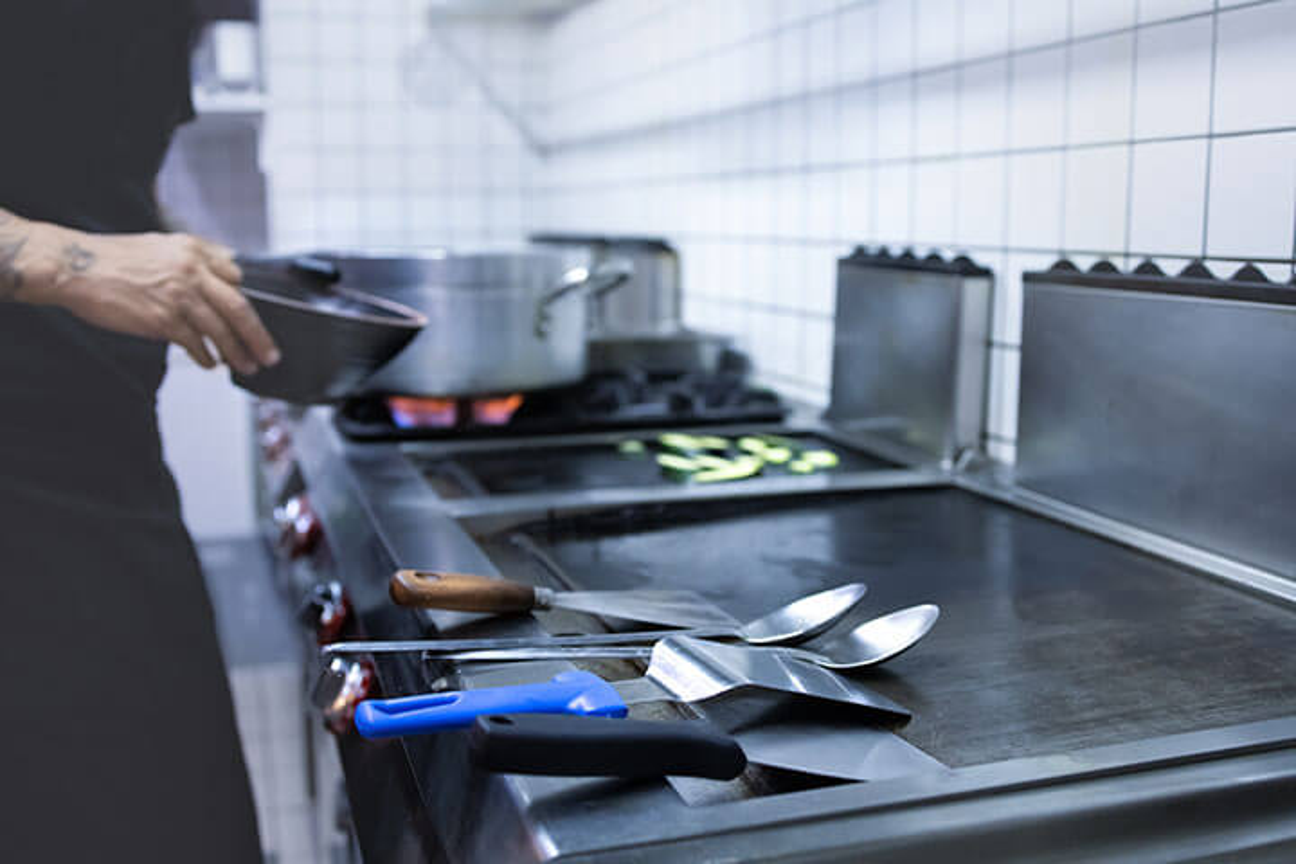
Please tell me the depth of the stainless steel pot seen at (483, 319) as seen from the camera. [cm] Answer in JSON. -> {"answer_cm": 209}
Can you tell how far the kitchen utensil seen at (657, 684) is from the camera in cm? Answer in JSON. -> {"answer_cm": 130}
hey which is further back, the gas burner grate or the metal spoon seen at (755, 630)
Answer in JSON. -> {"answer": "gas burner grate"}
